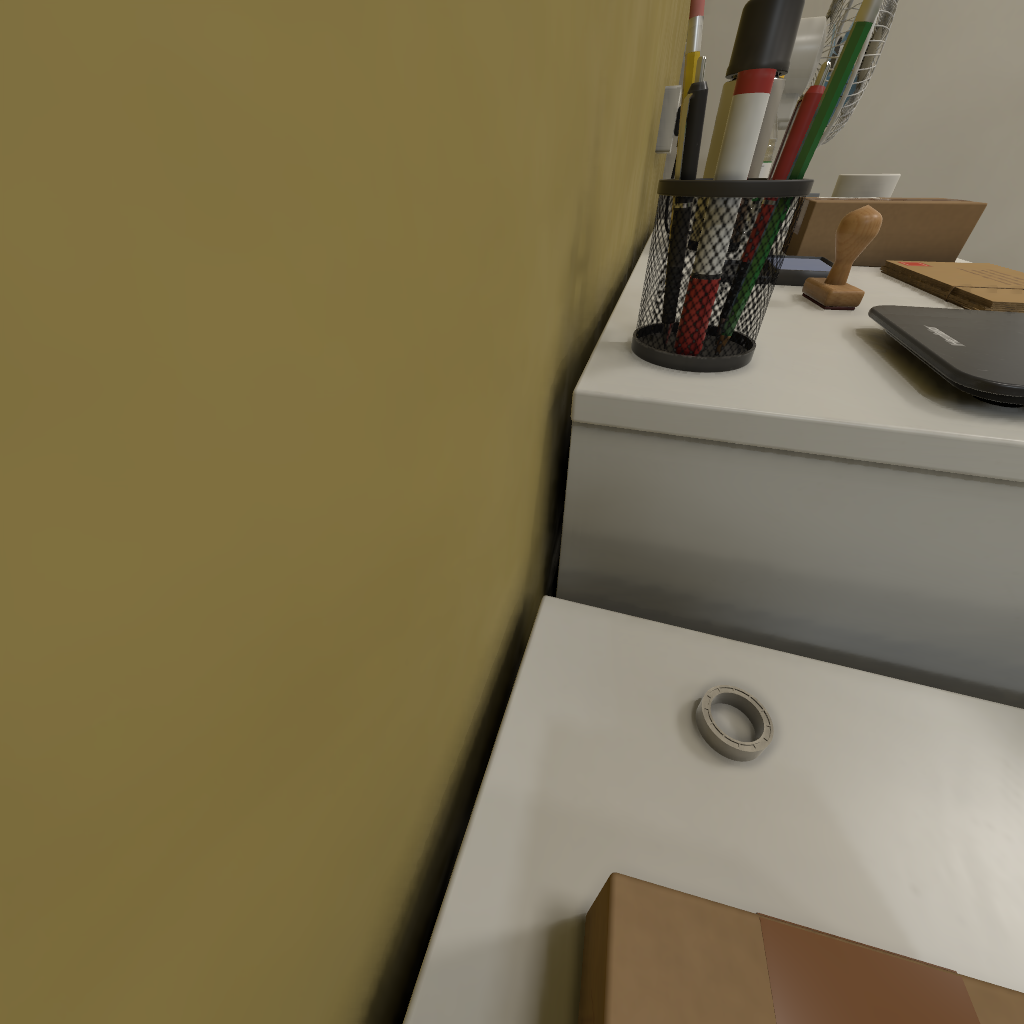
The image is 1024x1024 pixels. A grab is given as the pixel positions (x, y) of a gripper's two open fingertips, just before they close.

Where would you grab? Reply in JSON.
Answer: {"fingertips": [[682, 687], [786, 769]]}

